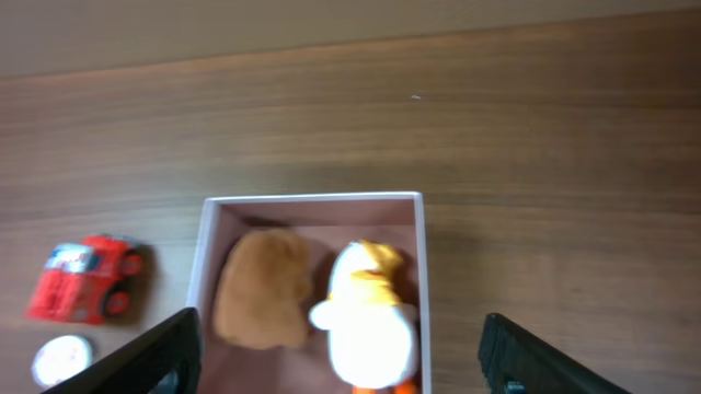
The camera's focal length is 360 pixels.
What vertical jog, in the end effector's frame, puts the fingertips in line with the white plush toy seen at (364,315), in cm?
Down by 14.2 centimeters
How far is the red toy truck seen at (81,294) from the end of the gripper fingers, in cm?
37.3 centimeters
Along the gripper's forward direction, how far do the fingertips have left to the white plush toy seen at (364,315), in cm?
15.5 centimeters
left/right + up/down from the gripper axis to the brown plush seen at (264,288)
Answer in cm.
Left by 7.1 centimeters and down by 12.5 centimeters
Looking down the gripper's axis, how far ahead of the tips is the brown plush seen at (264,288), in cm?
16.9 centimeters
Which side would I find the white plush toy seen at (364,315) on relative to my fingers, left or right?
Right
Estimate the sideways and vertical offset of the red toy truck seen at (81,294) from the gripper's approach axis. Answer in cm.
Left by 26.6 centimeters and down by 16.4 centimeters
